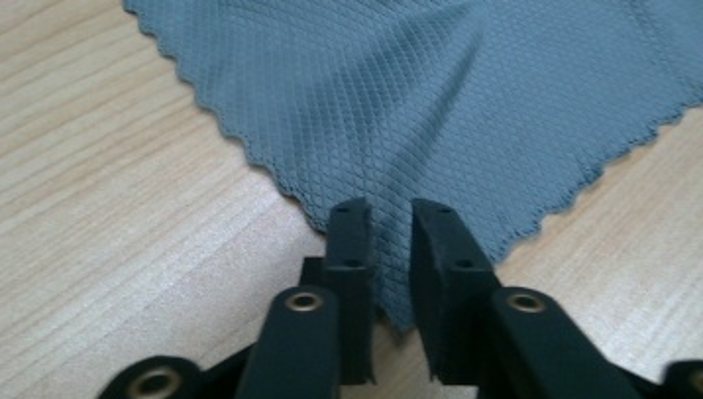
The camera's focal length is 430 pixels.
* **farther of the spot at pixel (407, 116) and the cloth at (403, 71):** the cloth at (403, 71)
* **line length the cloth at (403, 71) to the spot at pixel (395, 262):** 7.0 centimeters
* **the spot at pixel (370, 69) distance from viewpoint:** 13.9 centimeters
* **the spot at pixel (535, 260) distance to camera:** 11.2 centimeters
